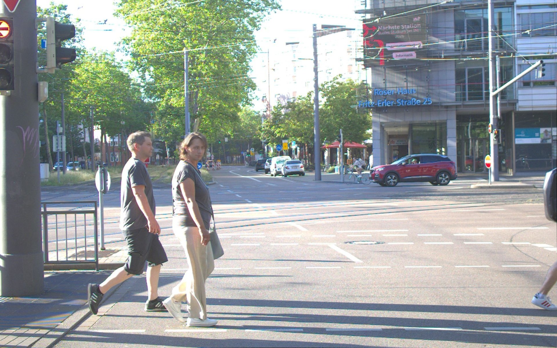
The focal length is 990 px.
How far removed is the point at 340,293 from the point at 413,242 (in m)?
6.97

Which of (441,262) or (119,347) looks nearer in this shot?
(119,347)

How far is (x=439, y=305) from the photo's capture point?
10.5 metres

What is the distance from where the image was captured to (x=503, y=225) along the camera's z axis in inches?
872

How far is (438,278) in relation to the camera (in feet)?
42.1

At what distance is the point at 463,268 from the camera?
46.1 feet

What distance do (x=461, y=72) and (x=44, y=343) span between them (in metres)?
60.3

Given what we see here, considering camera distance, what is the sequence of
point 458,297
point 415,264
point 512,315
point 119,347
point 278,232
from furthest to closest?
point 278,232 > point 415,264 > point 458,297 > point 512,315 > point 119,347

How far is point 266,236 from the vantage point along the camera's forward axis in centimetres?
2008

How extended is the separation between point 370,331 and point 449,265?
583 cm

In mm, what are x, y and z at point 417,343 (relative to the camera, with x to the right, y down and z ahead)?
(1184, 1445, 8354)

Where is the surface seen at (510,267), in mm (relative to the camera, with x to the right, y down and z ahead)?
(3372, 1388, 14323)

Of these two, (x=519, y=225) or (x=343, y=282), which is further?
(x=519, y=225)

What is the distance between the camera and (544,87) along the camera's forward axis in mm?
63821

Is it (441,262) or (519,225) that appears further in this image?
(519,225)

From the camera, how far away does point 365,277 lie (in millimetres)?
12955

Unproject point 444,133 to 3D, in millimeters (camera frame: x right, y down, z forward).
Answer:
(12188, -2684, 71975)

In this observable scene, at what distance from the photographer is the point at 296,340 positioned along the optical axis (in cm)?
837

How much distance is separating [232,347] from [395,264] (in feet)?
22.4

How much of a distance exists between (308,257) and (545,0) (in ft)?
171

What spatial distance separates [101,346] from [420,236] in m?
12.1

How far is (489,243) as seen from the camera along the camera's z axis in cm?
1799

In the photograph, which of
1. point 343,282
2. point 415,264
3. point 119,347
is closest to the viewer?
point 119,347
